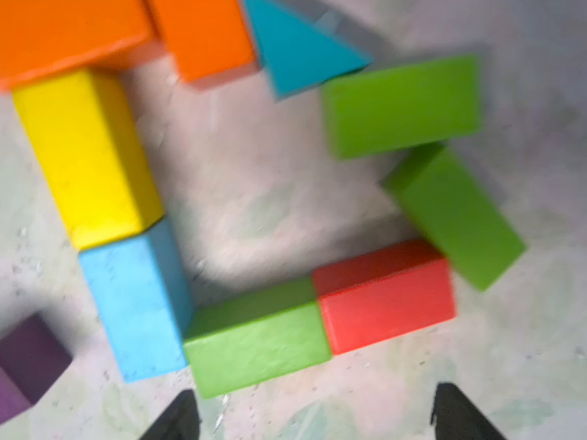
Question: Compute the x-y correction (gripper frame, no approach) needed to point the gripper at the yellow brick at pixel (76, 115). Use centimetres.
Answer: 8.5 cm to the left / 5.8 cm up

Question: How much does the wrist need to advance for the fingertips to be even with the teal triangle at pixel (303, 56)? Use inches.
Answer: about 2.9 in

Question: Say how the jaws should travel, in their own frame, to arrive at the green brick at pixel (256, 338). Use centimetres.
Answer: 2.3 cm to the left / 3.1 cm down / 4.8 cm forward

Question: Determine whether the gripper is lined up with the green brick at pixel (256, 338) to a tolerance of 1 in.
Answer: no

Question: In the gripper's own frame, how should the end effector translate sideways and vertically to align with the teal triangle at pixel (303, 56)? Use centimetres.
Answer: 0.2 cm to the left / 7.5 cm up

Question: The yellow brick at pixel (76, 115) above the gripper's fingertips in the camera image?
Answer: yes

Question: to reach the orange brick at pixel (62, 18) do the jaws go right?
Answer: no

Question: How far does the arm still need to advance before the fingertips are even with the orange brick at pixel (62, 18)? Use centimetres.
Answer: about 6.8 cm

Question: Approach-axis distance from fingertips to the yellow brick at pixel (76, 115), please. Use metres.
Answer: about 0.061 m

